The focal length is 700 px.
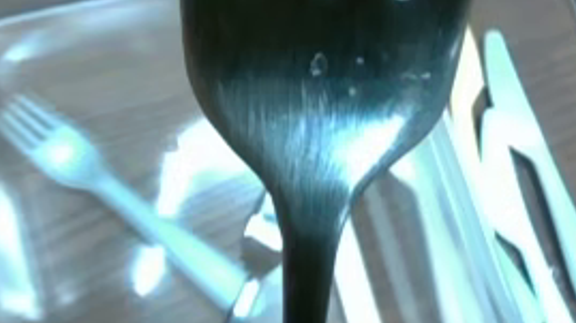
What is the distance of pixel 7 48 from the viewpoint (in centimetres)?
35.8

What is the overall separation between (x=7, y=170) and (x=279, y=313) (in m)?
0.156

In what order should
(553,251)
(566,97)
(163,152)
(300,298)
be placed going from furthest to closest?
(566,97), (553,251), (163,152), (300,298)

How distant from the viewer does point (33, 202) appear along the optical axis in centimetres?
34.7

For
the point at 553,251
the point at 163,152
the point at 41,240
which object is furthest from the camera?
the point at 553,251

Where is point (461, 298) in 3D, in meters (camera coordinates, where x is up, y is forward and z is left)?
(-0.076, 0.379, -0.096)

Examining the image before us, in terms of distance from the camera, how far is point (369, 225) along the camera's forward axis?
383 millimetres

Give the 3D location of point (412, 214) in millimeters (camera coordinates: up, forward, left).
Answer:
(-30, 388, -69)

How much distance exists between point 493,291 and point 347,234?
83 millimetres

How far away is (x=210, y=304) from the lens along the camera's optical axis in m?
0.356

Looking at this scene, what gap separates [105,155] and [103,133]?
0.011m

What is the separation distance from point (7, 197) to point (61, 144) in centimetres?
3.7

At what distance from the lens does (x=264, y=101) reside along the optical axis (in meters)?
0.089

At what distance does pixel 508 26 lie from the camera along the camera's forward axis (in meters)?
0.432

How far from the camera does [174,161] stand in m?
0.367

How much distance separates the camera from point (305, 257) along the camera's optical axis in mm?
89

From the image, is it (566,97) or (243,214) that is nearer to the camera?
(243,214)

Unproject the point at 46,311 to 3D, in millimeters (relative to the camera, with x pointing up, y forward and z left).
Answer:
(-73, 337, 118)

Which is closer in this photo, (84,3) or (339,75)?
(339,75)

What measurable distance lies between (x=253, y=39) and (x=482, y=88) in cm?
34.7

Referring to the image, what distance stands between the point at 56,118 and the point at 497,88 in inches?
9.82

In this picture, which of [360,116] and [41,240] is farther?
[41,240]

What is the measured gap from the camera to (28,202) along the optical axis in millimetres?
347
